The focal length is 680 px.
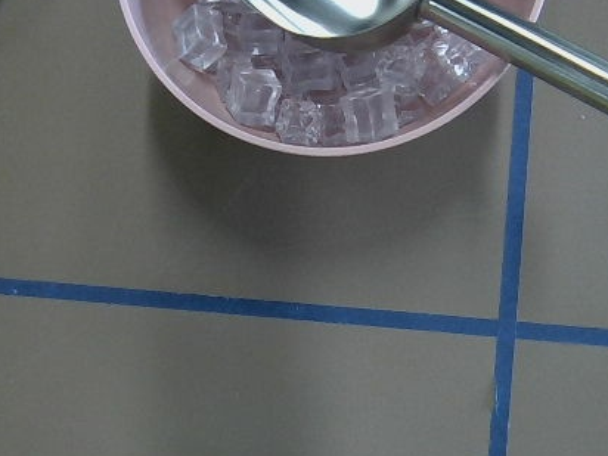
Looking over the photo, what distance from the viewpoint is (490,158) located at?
397 mm

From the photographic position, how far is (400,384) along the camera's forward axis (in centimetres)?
39.1

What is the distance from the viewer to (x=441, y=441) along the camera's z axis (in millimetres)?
388

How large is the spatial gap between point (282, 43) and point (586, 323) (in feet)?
0.76

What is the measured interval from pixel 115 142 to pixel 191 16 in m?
0.10

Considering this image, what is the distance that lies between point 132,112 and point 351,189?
0.14 m

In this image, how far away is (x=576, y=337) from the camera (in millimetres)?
388

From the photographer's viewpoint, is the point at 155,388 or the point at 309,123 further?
the point at 155,388

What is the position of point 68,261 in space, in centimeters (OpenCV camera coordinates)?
(-14.0, 2.0, 40.5)

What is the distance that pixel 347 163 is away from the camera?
401 millimetres

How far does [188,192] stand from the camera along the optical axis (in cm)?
40.4

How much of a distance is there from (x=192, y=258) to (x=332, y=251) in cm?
8.3

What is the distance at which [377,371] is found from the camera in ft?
1.29

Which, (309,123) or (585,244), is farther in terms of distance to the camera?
(585,244)

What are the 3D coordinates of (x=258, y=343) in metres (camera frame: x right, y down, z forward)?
(-0.026, 0.067, 0.397)

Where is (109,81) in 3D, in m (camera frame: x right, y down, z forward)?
(-0.117, -0.088, 0.411)

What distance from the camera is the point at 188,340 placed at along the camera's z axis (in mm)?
399

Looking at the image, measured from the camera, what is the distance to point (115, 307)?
0.40 meters

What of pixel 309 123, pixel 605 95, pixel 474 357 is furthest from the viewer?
pixel 474 357

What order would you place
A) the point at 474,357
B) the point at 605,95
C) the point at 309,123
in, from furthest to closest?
the point at 474,357 → the point at 309,123 → the point at 605,95

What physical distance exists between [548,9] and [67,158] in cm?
29.8

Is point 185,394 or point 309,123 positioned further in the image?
point 185,394

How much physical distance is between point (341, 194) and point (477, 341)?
0.379 ft
